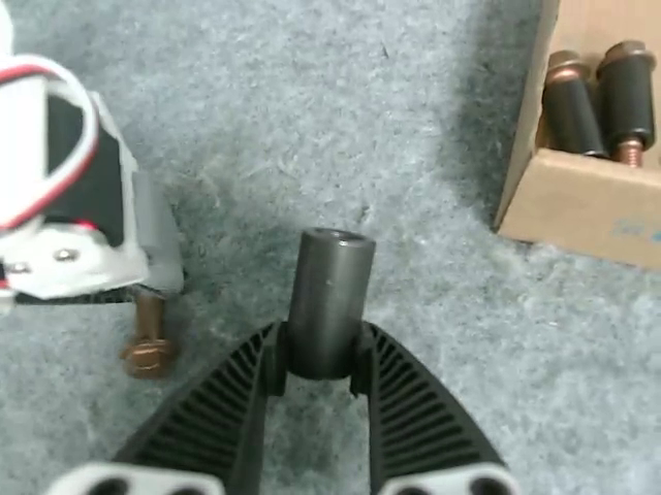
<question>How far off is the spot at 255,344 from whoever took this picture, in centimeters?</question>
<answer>~12.1 cm</answer>
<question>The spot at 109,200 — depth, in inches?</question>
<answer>~4.8 in</answer>
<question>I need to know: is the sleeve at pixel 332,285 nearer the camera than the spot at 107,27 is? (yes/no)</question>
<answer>yes</answer>
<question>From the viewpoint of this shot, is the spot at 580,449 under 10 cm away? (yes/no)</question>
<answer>no</answer>
